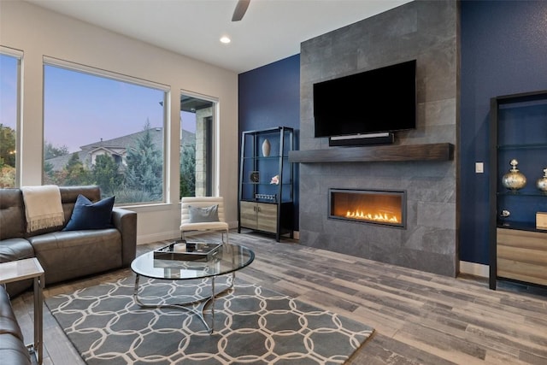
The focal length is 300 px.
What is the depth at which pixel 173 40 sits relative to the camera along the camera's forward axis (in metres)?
4.39

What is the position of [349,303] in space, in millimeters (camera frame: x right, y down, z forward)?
(635, 1019, 2498)

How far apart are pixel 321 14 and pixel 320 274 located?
311 centimetres

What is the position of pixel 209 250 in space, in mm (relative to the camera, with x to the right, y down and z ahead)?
(-565, 599, 2639)

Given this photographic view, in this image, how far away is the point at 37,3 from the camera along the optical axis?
11.3ft

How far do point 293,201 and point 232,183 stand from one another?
4.72 feet

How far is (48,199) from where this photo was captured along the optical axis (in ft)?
10.5

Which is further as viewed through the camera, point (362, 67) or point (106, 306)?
point (362, 67)

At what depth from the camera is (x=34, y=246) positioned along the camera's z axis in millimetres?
2725

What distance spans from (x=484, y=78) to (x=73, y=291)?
4.58 m

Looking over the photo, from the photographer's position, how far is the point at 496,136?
2781 millimetres

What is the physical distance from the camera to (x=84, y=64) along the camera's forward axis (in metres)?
3.89

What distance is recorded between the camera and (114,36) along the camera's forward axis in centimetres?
414

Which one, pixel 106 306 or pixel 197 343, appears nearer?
pixel 197 343

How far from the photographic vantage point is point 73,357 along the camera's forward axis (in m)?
1.78

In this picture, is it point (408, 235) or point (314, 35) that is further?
point (314, 35)

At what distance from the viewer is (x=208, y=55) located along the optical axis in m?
4.96

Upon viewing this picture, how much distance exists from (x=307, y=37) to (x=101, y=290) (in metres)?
4.04

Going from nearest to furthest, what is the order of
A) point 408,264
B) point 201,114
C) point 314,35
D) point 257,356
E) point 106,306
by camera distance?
point 257,356 < point 106,306 < point 408,264 < point 314,35 < point 201,114

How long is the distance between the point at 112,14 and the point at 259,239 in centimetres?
364

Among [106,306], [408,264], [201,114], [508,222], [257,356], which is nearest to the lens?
[257,356]

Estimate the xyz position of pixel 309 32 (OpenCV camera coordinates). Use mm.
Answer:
(509, -2098, 4172)

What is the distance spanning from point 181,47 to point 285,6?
194 cm
